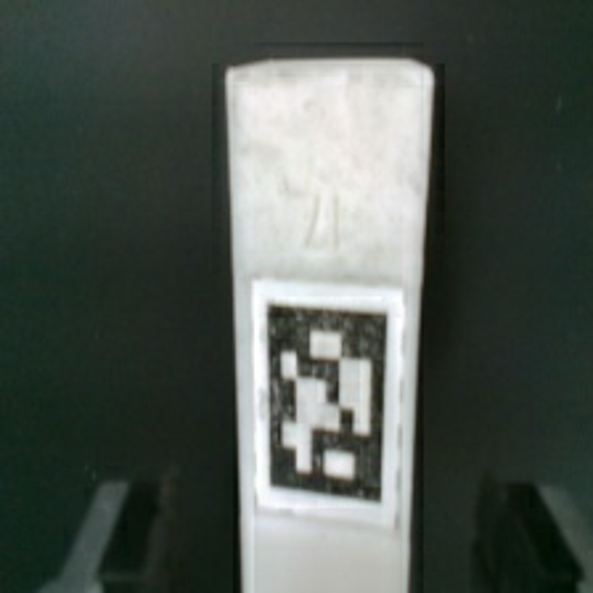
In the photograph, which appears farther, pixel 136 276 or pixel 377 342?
pixel 136 276

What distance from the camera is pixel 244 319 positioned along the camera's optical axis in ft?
0.233

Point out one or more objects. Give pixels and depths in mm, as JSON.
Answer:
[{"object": "leg", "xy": [324, 239], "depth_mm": 66}]

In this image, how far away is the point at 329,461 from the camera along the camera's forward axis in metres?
0.074

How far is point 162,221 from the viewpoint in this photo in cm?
10.2

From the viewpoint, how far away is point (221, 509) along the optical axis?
4.52 inches

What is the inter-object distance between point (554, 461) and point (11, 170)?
0.139m

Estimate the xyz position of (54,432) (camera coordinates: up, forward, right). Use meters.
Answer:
(-0.022, 0.118, -0.069)

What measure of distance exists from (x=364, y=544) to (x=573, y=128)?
6.4 cm

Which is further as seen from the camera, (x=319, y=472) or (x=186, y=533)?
(x=186, y=533)

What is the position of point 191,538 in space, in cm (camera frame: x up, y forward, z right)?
(-3.9, 11.8, -3.1)

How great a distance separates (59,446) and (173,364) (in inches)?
1.52

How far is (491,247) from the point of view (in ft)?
0.304

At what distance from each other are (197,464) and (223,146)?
4.9 cm

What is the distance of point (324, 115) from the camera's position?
0.062 meters

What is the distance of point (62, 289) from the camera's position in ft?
0.360

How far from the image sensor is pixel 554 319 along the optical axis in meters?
0.093
